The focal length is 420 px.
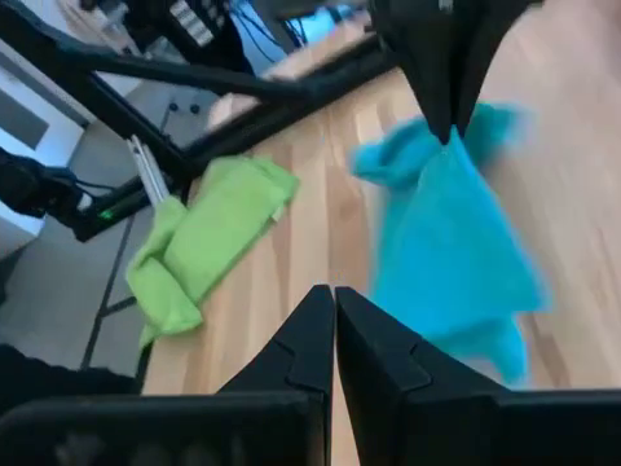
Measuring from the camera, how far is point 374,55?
1.672 ft

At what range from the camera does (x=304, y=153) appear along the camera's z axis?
0.510m

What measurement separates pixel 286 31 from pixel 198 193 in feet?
3.736

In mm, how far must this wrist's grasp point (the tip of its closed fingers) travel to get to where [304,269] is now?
294

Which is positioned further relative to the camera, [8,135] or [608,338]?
[8,135]

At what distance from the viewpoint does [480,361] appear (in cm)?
26.4

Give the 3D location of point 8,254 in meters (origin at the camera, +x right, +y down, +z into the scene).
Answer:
(-2.639, 0.186, 3.586)

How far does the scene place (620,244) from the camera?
260 millimetres

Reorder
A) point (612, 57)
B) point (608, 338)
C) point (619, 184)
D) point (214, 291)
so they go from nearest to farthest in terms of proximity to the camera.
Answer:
point (608, 338)
point (619, 184)
point (612, 57)
point (214, 291)

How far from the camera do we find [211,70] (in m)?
0.505

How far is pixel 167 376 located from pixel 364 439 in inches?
15.72

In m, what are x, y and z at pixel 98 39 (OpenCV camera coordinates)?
(-1.384, -1.266, 2.693)

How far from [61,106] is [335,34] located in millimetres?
3873

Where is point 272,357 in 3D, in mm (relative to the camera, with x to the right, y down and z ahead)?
(-6, 20, 67)

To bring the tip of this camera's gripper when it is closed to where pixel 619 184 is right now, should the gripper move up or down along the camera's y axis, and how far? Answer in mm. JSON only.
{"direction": "up", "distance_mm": 50}

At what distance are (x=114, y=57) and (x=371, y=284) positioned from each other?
15.68 inches

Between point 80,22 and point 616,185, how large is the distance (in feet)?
10.342

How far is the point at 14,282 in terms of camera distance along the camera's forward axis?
3260 mm

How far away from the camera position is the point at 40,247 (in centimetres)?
335.7

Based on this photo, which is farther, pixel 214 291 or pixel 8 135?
pixel 8 135

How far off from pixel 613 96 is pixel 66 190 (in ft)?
2.410

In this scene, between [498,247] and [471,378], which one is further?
[498,247]

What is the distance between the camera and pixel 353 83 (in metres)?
0.515

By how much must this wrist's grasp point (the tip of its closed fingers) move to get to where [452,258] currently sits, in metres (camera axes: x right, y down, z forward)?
(0.072, -0.004, 0.131)

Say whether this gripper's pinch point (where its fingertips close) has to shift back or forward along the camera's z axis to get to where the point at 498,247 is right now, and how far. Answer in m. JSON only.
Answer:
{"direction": "forward", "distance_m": 0.116}

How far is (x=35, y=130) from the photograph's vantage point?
349.2 cm

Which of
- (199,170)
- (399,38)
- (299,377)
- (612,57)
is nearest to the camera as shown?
(299,377)
